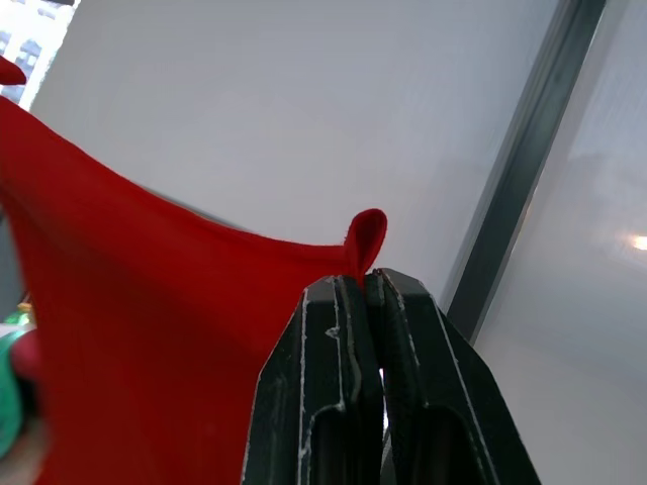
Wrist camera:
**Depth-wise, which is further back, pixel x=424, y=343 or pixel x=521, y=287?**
pixel x=521, y=287

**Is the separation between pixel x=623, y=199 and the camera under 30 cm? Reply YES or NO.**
NO

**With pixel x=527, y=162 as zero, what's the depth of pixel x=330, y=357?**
-58.0 cm

